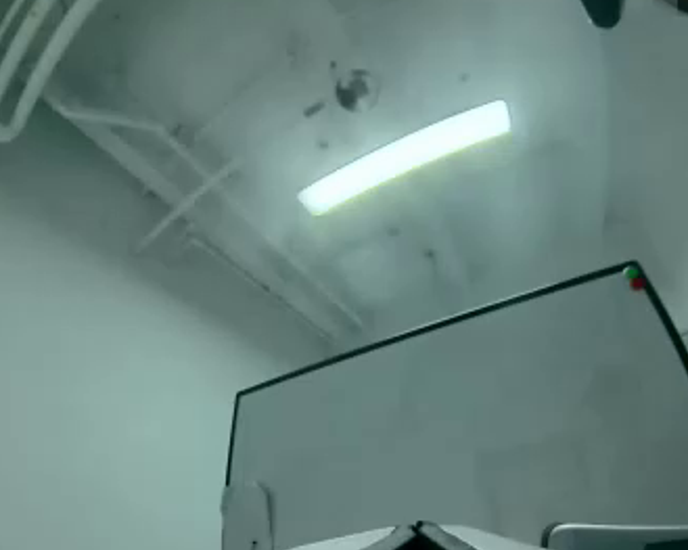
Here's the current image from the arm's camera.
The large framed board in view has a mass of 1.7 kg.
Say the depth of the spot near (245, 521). 67 cm
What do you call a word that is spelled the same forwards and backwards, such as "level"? A word that reads the same in both directions is called a palindrome.
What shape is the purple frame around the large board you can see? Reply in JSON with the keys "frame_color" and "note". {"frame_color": "black", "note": "The frame around the board is dark, not purple, and it looks like part of a rectangle."}
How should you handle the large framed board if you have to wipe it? Wipe its surface gently with a soft, clean cloth, without pushing hard enough to shift or tip it.
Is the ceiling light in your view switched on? Yes, the ceiling light is switched on.
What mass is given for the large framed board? The large framed board's mass is given as 1.7 kg.
